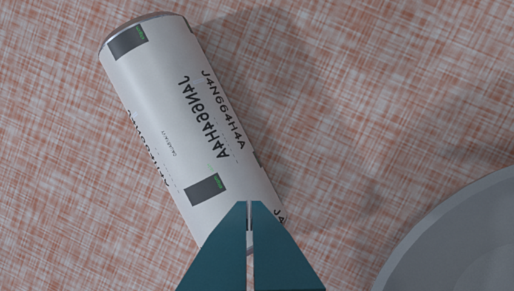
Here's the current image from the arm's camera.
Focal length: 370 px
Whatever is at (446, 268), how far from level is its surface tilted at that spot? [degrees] 32
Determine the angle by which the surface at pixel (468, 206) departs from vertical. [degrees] 45
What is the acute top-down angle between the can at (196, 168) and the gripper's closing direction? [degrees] 63
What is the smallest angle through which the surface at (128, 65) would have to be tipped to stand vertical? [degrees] 80
